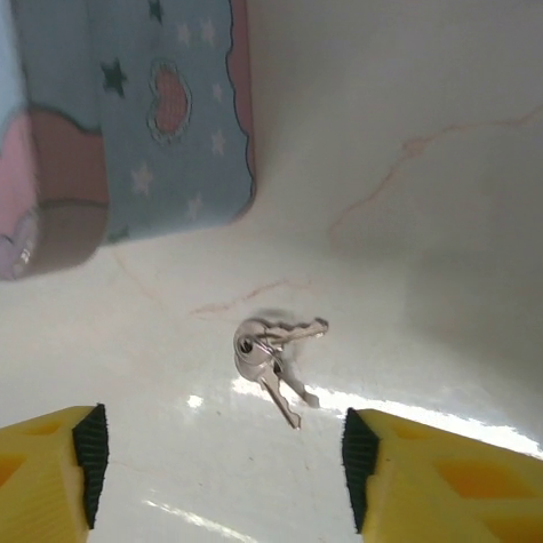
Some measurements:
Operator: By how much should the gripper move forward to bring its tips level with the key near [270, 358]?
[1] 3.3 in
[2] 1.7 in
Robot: 2
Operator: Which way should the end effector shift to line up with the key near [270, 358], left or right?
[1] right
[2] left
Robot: 1
